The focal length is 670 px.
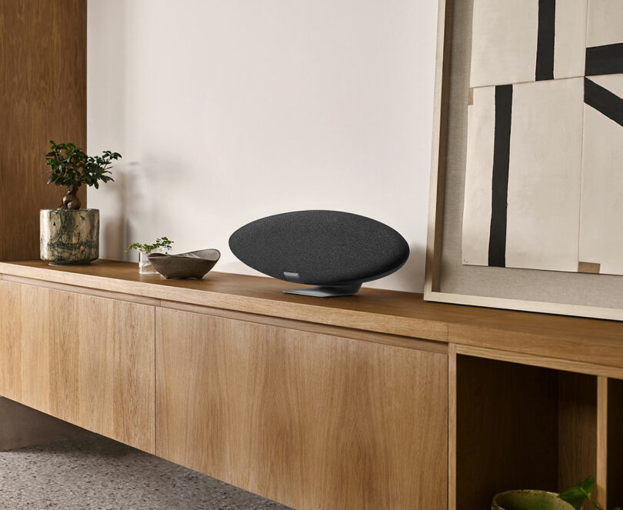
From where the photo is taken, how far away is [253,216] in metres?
1.92

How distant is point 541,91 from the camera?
1252 mm

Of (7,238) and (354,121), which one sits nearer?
(354,121)

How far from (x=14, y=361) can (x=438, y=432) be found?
150 centimetres

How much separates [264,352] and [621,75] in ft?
2.75

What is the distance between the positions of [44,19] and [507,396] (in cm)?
210

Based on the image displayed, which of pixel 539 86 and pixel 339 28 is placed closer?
pixel 539 86

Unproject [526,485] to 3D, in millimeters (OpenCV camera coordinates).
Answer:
(407, 437, 1264)

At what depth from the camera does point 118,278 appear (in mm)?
1766

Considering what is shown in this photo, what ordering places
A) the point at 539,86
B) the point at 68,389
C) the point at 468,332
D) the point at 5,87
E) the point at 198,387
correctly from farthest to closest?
the point at 5,87, the point at 68,389, the point at 198,387, the point at 539,86, the point at 468,332

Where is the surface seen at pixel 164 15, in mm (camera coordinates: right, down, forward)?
(-477, -782, 2174)

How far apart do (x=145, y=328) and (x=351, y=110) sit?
0.74m

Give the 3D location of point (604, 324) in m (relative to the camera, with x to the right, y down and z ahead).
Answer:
(0.48, 0.11, 1.10)

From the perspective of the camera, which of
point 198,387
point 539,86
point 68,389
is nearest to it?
point 539,86

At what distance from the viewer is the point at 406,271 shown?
1588mm

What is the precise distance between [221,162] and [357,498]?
3.67 ft

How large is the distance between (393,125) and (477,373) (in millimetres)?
702

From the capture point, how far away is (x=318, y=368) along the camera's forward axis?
50.0 inches

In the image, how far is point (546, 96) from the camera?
124 centimetres

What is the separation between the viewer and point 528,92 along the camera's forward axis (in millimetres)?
1266

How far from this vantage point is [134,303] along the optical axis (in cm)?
167

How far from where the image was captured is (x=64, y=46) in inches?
96.6

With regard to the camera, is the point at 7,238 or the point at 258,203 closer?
the point at 258,203
